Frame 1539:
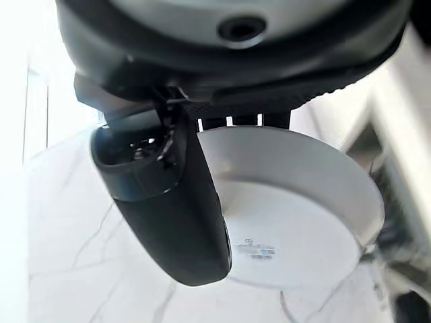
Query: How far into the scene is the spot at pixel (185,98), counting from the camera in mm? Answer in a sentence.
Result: The range from the camera to the spot at pixel (185,98) is 60 mm.
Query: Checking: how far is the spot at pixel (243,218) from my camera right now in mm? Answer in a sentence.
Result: Measured from the camera, the spot at pixel (243,218) is 141 mm away.
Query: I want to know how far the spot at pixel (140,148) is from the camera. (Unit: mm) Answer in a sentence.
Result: Along the camera's viewing axis, the spot at pixel (140,148) is 56 mm out.
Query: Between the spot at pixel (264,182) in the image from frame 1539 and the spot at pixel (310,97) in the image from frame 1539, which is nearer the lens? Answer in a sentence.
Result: Between the spot at pixel (310,97) in the image from frame 1539 and the spot at pixel (264,182) in the image from frame 1539, the one more in the foreground is the spot at pixel (310,97) in the image from frame 1539.
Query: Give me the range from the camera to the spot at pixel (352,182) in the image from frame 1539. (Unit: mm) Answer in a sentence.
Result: The distance between the lens and the spot at pixel (352,182) in the image from frame 1539 is 127 mm.
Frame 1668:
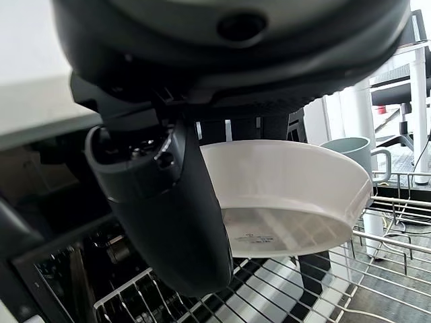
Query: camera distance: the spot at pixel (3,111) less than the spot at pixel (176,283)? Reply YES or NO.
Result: NO
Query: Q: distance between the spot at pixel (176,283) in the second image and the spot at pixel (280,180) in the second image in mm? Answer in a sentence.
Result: The straight-line distance between the spot at pixel (176,283) in the second image and the spot at pixel (280,180) in the second image is 69 mm.
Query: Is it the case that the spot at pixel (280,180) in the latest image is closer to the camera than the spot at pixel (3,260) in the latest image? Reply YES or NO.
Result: YES
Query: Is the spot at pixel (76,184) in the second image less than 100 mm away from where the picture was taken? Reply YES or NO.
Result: NO
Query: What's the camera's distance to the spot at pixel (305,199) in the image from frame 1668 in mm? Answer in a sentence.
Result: The z-distance from the camera to the spot at pixel (305,199) in the image from frame 1668 is 111 mm.
